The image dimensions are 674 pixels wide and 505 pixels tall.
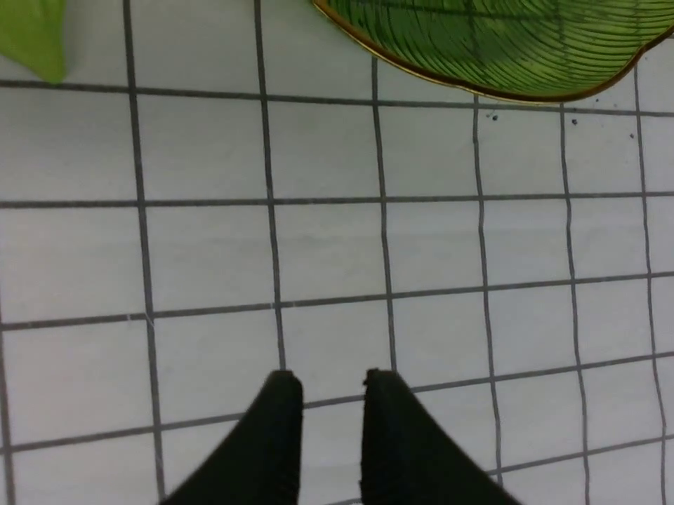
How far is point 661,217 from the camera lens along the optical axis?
1.102ft

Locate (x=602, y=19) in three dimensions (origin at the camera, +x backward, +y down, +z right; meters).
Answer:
(-0.295, -0.106, 0.121)

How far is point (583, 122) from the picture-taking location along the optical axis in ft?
1.038

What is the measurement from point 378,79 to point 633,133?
14.8cm

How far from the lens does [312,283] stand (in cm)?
25.5

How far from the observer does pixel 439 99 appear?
0.924ft

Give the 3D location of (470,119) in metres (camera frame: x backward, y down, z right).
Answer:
(-0.288, -0.060, 0.060)

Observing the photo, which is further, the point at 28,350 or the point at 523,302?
the point at 523,302

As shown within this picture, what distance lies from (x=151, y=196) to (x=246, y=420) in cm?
15.3

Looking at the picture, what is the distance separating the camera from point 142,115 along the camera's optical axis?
0.753 feet

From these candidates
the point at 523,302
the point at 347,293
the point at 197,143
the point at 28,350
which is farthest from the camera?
the point at 523,302

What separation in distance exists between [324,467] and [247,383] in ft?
0.159

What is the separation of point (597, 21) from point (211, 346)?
0.225 metres

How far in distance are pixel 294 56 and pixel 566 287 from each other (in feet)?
0.552

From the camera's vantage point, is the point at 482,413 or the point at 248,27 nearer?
the point at 248,27

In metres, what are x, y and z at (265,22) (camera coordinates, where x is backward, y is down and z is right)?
(-0.249, -0.090, -0.028)

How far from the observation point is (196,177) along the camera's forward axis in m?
0.237

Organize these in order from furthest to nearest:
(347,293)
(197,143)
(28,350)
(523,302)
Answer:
(523,302) → (347,293) → (197,143) → (28,350)

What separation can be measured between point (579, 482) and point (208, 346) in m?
0.194

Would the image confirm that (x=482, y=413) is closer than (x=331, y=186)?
No

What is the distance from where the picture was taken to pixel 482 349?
0.944ft

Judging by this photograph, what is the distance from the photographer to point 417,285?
0.275m

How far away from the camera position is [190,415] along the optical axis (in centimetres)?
23.4
